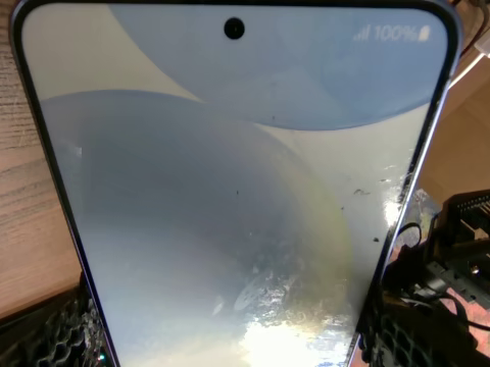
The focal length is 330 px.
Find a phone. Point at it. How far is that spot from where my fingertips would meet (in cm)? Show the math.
Where the fingertips would meet: at (234, 301), depth: about 9.5 cm
Phone: at (235, 113), depth: about 6.2 cm
Forward = object depth - fingertip depth = 6.2 - 9.5 = -3.3 cm
Right of the fingertips: about 0.1 cm
Down from the fingertips: about -4.7 cm
Distance = sqrt(forward^2 + right^2 + down^2) = sqrt((-3.3)^2 + 0.1^2 + (-4.7)^2) = 5.7 cm
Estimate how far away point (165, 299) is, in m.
0.087
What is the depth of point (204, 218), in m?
0.074
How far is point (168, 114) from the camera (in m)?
0.062
